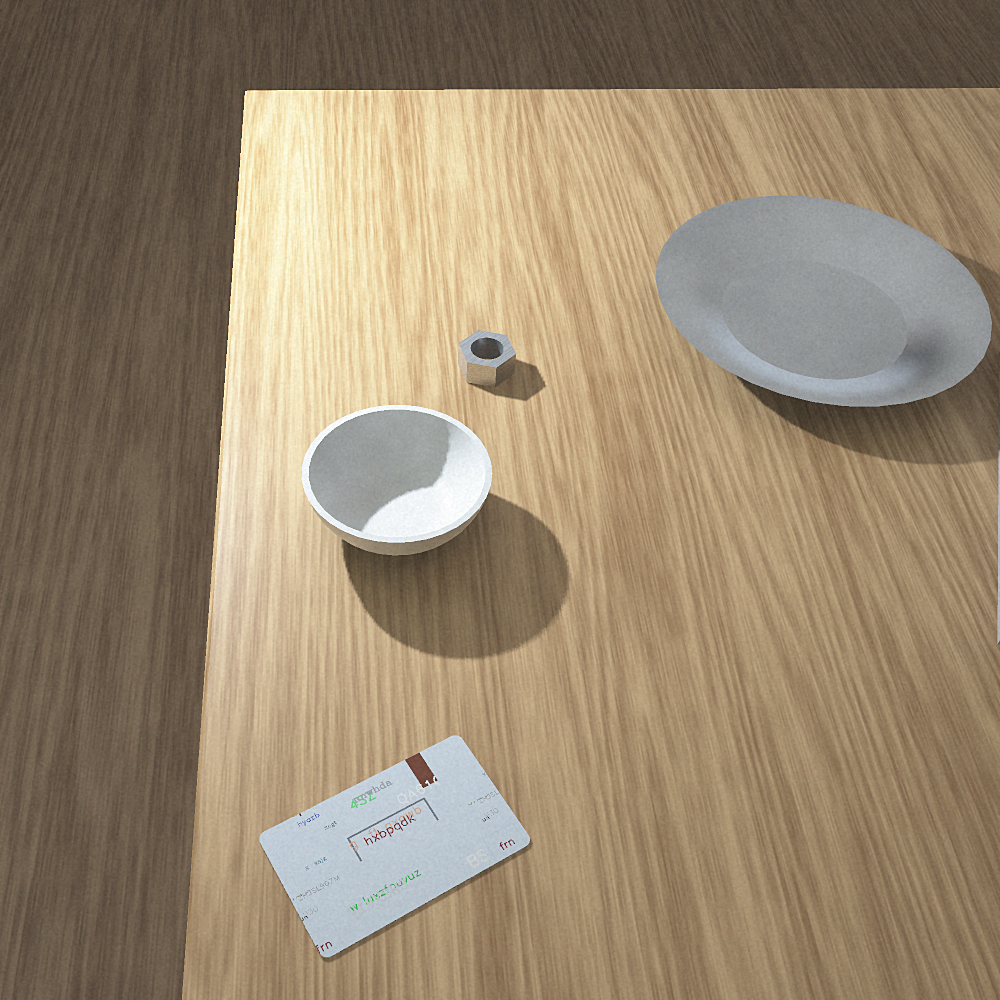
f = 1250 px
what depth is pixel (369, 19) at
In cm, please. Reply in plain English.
220.9 centimeters, roughly.

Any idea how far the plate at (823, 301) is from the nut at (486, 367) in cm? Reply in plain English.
It's about 19.9 centimeters.

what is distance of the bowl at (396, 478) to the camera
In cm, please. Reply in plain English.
Depth: 57.5 centimeters.

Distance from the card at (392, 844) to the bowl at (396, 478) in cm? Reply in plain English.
roughly 18.1 centimeters

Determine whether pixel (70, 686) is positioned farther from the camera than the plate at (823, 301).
Yes

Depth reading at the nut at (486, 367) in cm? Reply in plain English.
Estimated at 61.7 centimeters.

